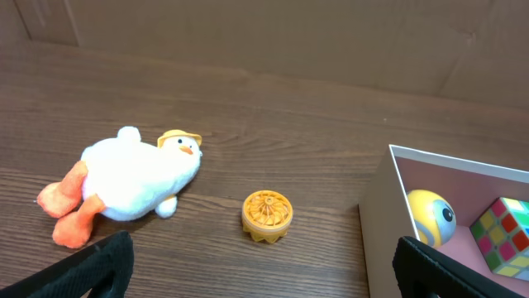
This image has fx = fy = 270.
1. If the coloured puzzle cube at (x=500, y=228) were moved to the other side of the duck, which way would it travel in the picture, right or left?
left
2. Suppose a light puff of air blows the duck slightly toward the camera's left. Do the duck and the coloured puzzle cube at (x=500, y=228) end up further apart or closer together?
further apart
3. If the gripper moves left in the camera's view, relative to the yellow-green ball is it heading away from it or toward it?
away from it
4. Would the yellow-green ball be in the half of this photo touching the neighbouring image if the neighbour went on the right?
yes
